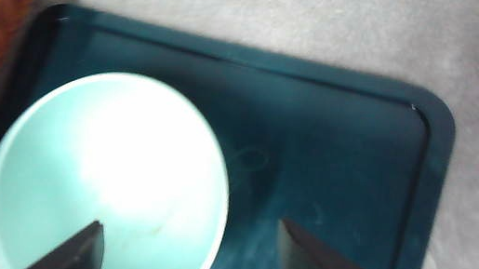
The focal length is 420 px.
L/R offset to the tray at pixel (337, 150)	0.082 metres right
lateral move to align with the bowl at pixel (113, 148)	0.046 metres left
TCP to the bowl at pixel (113, 148) along tool axis	0.131 metres
